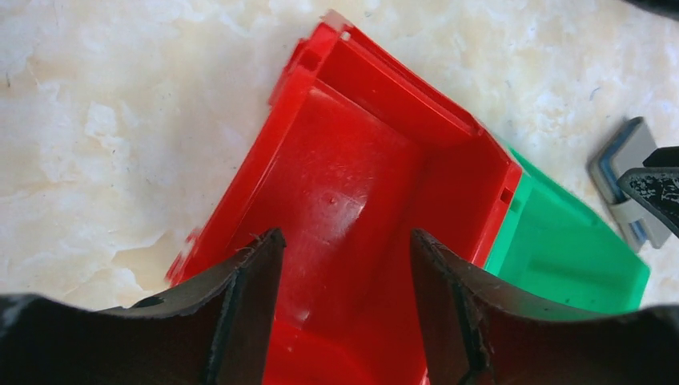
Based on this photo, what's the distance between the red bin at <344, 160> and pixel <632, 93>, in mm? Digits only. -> 311
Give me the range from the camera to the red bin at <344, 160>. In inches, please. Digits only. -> 8.6
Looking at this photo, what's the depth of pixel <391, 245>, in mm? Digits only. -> 228
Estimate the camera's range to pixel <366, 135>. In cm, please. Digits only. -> 22.4
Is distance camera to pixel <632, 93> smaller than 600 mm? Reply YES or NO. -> YES.
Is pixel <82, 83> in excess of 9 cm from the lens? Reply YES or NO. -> YES.
